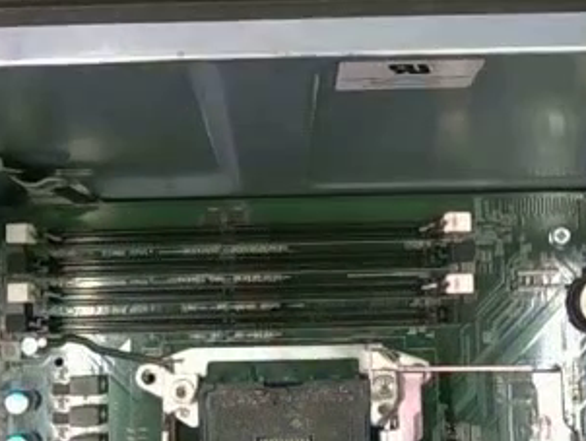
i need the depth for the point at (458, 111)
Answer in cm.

19.7 centimetres

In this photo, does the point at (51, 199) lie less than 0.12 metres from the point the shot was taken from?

nope

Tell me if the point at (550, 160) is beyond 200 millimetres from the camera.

yep

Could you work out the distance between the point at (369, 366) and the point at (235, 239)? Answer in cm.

6.4 centimetres

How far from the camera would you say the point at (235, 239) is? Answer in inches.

10.8 inches

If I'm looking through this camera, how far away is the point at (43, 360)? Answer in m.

0.266 metres

